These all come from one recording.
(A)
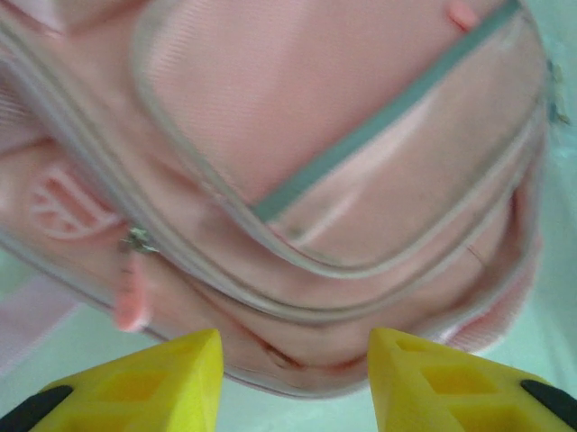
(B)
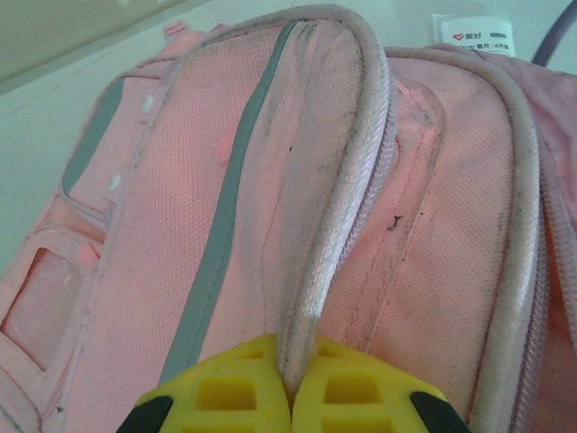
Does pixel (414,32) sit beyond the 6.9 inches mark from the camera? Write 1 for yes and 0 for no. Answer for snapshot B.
1
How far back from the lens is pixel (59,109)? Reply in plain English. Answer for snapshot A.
Roughly 4.9 inches.
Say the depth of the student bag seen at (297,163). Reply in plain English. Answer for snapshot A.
The depth is 5.7 inches.
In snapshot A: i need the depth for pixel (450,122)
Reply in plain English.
I'd estimate 7.0 inches.
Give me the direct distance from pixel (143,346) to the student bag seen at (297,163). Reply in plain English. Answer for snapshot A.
Best guess: 4.9 inches.
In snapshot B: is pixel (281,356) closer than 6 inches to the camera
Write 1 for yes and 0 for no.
1
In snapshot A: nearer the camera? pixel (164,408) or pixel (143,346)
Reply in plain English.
Going with pixel (164,408).
